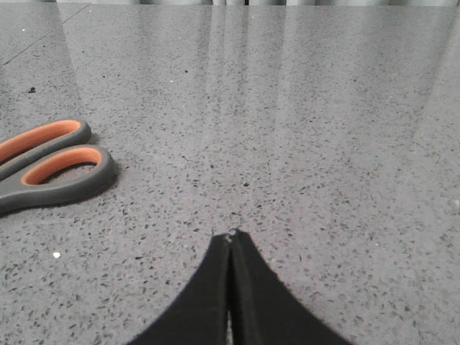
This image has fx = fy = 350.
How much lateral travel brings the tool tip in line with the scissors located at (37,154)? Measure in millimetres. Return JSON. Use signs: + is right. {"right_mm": -117}
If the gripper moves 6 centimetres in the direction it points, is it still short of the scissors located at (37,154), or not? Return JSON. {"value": true}
